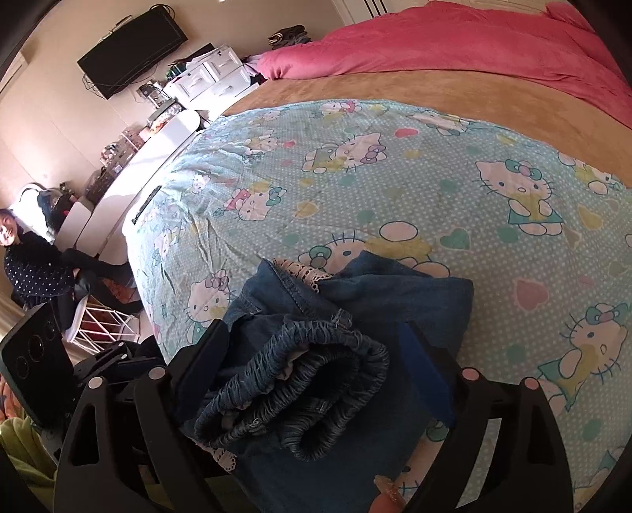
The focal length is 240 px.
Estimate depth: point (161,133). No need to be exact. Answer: Around 1.16 m.
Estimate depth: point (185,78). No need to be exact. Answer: Around 1.09 m.
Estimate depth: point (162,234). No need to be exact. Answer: Around 0.45 m.
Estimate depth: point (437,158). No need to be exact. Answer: Around 0.25 m.
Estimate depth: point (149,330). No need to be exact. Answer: Around 1.09 m.
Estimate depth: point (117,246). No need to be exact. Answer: Around 1.15 m.
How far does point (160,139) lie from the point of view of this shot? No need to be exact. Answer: Estimated at 1.17 m.
